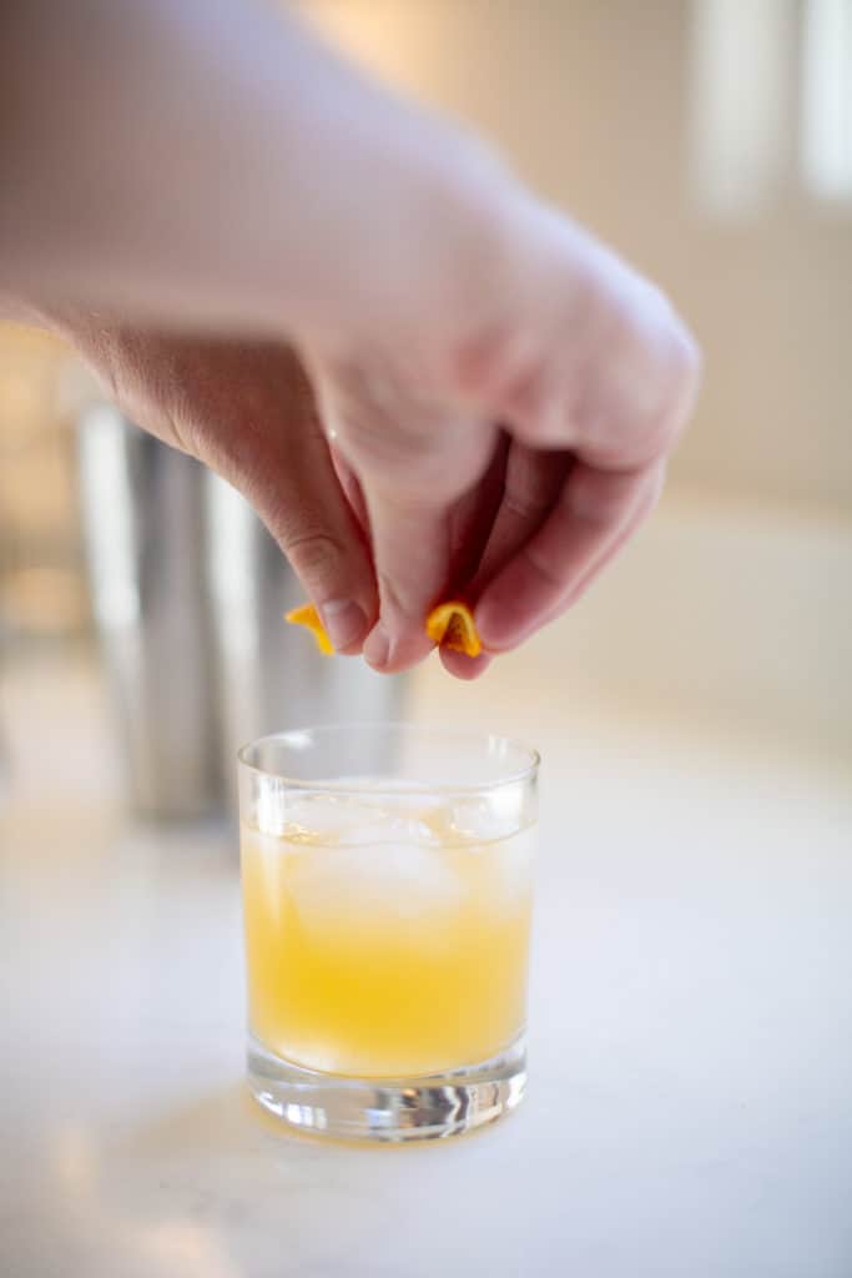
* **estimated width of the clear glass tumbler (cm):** 6.7
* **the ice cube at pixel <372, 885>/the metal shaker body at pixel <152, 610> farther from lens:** metal shaker body
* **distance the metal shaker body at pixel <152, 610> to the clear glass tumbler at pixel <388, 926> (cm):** 27.7
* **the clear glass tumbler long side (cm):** 10.0
